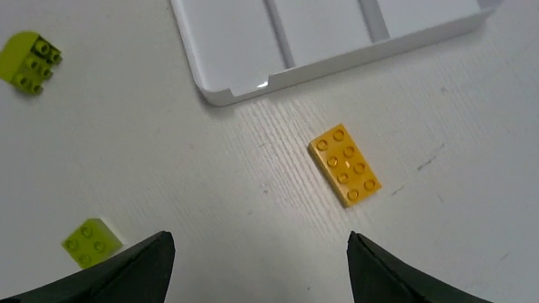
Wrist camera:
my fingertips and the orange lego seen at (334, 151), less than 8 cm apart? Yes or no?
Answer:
No
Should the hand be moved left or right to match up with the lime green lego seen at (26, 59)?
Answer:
Left, I think.
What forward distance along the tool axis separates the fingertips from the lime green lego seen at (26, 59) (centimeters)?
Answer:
Estimated 19.0 cm.
